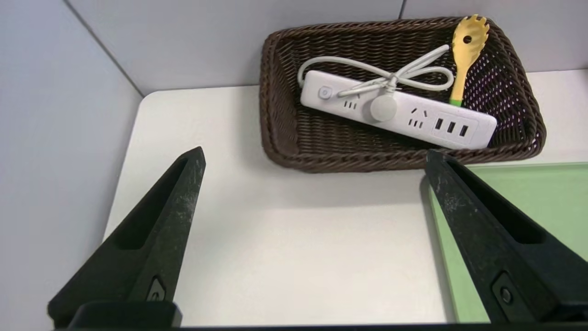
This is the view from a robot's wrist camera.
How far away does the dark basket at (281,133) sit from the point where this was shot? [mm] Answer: 352 millimetres
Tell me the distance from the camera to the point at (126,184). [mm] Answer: 422 millimetres
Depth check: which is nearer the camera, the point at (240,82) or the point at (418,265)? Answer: The point at (418,265)
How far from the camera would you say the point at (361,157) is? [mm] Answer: 301 millimetres
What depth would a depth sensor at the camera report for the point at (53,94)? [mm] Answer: 327 millimetres
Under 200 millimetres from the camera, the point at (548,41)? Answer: Nope
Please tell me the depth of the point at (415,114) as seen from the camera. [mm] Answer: 354 millimetres
